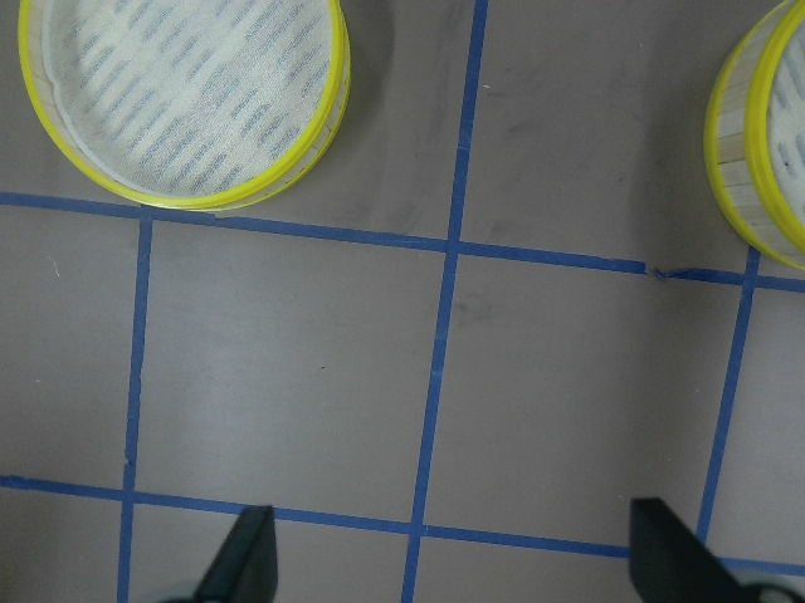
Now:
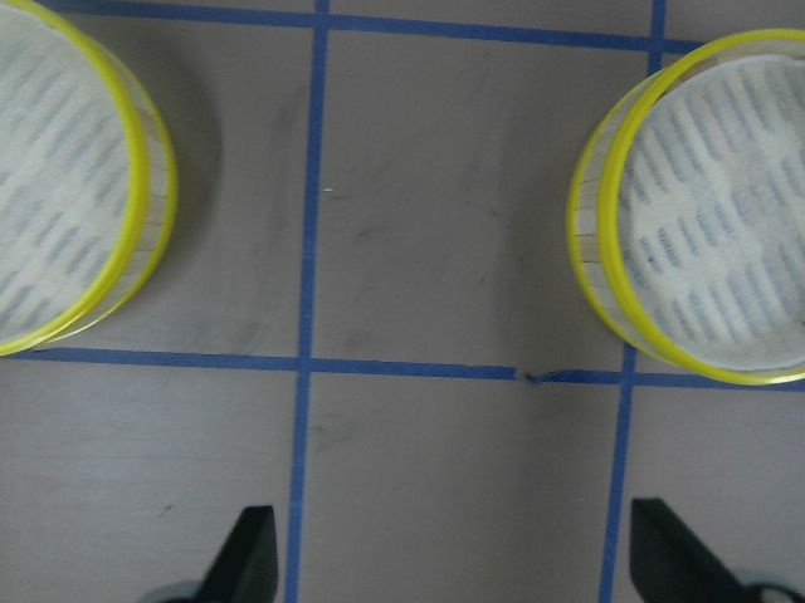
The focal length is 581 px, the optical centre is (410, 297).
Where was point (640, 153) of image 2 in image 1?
[785, 63]
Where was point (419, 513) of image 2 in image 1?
[545, 390]
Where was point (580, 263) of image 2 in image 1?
[717, 165]
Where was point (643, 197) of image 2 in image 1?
[784, 104]
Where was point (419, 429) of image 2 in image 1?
[552, 313]
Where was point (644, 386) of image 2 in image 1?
[765, 288]
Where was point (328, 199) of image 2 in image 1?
[485, 95]
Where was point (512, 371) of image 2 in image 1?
[643, 266]
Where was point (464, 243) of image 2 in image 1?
[608, 142]
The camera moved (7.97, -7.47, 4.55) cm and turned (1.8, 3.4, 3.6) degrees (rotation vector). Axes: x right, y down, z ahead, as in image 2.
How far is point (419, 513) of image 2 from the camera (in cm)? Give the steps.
Match in image 1: (545, 390)
Lens distortion: small
Without the rotation = (545, 390) rotated by (-1.8, -3.4, -3.6) degrees = (516, 400)
Parallax in y = 400 - 513 = -113 px
Pixels from centre = 400 - 297 = 103 px
Depth = (focal length × move down - pixels from centre × move ahead) / parallax = (581 × (-7.47) - 103 × 4.55) / (-113) = (-4340.07 - 468.65) / (-113) = -4808.72 / (-113) = 42.6 cm
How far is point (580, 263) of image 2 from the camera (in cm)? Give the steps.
Match in image 1: (717, 165)
Lens distortion: small
Without the rotation = (717, 165) rotated by (-1.8, -3.4, -3.6) degrees = (664, 170)
Parallax in y = 170 - 263 = -93 px
Pixels from centre = 170 - 297 = -127 px
Depth = (focal length × move down - pixels from centre × move ahead) / parallax = (581 × (-7.47) - (-127) × 4.55) / (-93) = (-4340.07 - (-577.85)) / (-93) = -3762.22 / (-93) = 40.5 cm
